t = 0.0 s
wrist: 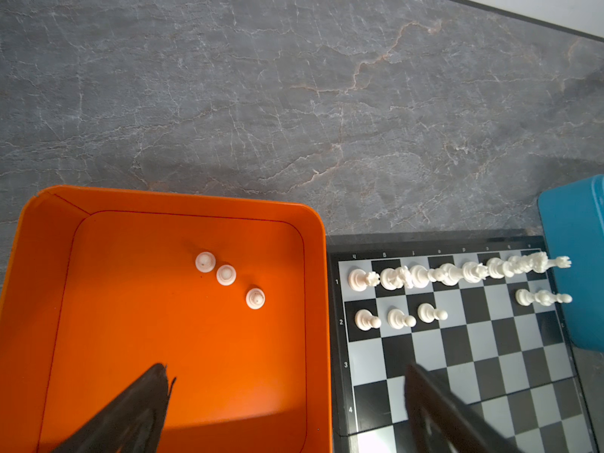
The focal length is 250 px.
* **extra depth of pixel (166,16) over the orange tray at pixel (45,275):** 96mm.
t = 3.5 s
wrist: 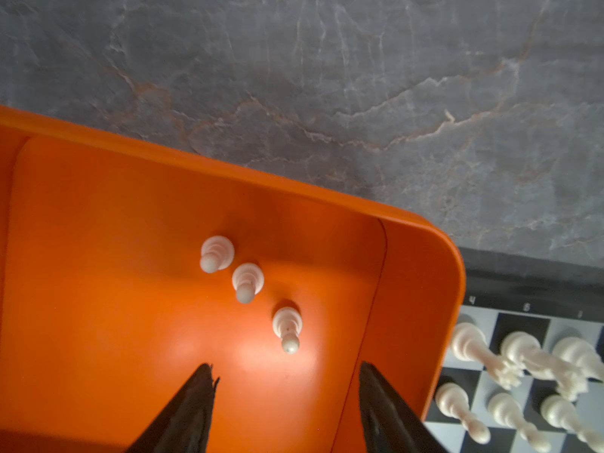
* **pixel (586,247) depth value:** 158mm.
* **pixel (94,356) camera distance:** 123mm.
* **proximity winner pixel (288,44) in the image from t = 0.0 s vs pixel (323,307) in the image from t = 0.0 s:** Pixel (323,307) in the image from t = 0.0 s.
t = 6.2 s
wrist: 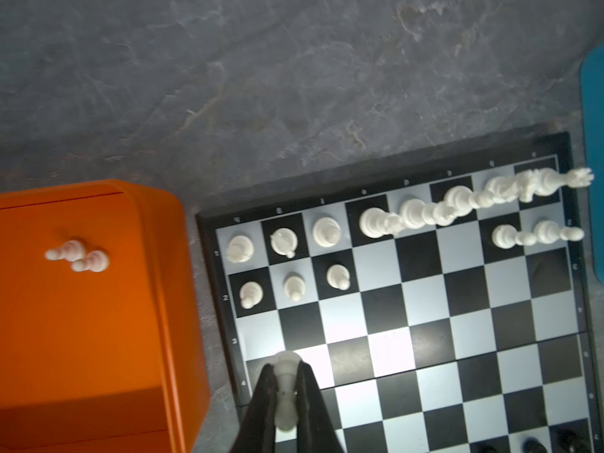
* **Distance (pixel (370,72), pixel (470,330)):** 199mm.
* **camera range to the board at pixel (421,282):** 193mm.
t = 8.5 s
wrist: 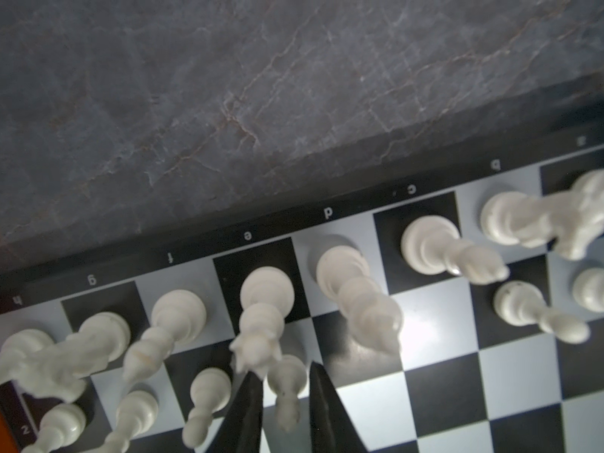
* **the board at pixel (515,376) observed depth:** 109mm.
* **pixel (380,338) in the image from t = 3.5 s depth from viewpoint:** 125mm.
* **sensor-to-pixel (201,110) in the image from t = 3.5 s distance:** 119mm.
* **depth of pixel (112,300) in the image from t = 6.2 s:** 192mm.
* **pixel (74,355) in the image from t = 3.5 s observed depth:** 122mm.
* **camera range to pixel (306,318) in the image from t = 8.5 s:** 100mm.
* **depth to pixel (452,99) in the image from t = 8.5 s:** 109mm.
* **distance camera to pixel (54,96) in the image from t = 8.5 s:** 99mm.
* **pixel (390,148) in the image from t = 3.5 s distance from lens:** 134mm.
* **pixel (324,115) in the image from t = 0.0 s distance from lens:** 277mm.
